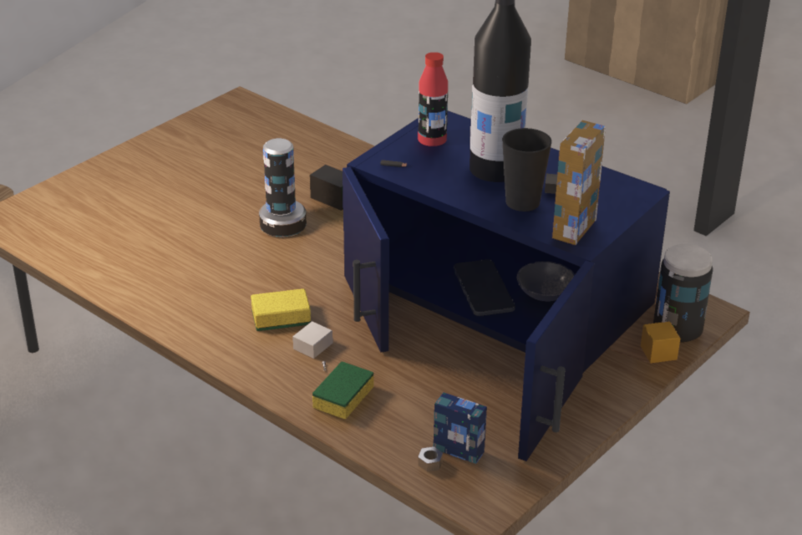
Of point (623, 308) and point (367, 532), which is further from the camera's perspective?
point (367, 532)

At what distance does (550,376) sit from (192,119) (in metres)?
1.168

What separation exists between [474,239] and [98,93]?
2473mm

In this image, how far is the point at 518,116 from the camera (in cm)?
224.6

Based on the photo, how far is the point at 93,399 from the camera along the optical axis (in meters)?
3.405

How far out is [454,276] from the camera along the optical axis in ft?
8.008

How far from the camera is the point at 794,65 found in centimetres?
488.0

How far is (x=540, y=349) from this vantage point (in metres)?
1.982

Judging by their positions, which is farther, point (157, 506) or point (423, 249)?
point (157, 506)

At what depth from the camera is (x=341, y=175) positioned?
8.686 ft

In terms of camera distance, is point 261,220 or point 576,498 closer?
point 261,220

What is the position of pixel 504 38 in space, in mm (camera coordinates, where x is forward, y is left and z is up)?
(2168, -157, 348)

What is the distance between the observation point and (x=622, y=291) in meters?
2.270

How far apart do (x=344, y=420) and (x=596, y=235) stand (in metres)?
0.476

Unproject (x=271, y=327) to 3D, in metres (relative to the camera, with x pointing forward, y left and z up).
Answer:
(2.340, 0.213, -0.098)

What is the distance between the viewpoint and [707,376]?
3494 mm

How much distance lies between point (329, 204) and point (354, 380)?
1.812 ft

